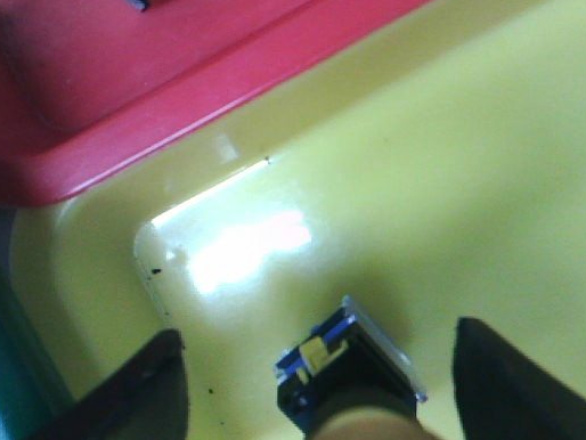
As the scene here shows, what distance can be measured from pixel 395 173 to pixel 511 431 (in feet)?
0.343

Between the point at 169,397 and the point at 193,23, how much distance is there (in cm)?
12.5

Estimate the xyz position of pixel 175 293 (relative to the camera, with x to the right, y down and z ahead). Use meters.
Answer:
(-0.039, 0.024, 0.189)

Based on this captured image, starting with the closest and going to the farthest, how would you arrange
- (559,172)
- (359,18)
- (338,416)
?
(338,416)
(359,18)
(559,172)

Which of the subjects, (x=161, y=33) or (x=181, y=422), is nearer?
(x=181, y=422)

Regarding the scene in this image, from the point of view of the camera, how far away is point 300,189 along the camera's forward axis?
184 mm

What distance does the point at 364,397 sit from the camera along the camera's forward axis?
0.405 feet

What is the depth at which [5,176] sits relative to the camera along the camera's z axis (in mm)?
159

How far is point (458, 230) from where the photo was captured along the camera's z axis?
180 mm

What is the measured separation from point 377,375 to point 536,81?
0.347 feet

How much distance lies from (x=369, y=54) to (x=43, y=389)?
118 mm

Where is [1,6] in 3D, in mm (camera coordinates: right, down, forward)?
(-95, -70, 189)

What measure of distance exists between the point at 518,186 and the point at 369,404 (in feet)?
0.318

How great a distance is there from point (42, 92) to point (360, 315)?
12.6 centimetres

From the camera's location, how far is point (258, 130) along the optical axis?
16.9cm

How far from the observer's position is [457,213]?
0.180 m

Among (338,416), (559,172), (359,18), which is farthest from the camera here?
(559,172)

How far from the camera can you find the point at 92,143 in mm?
157

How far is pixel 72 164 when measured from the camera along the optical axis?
157 millimetres

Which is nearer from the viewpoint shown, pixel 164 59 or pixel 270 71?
pixel 270 71

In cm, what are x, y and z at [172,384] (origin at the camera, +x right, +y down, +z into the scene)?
(-2.2, 3.0, 10.5)

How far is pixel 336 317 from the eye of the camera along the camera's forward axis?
173 millimetres
